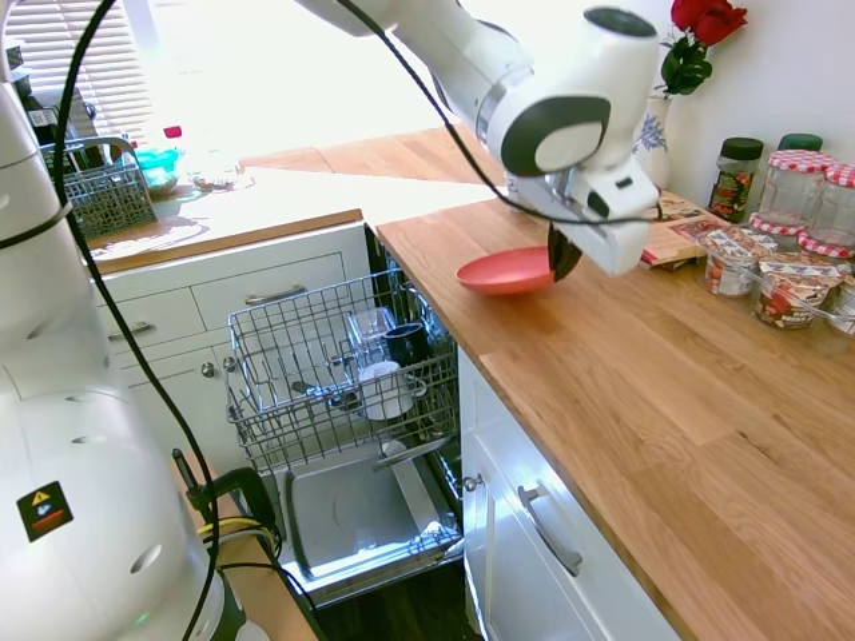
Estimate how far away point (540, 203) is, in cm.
66.7
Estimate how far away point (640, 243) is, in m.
0.575
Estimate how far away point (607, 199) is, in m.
0.537
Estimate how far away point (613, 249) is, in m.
0.570
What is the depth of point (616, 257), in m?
0.574
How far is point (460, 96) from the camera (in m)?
0.512
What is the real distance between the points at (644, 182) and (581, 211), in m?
0.077
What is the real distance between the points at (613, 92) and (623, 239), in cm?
15.2
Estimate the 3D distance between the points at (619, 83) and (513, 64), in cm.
9.7
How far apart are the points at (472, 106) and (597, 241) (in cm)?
21.5
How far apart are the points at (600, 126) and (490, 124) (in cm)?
10.1
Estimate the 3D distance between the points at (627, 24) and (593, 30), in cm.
2.7
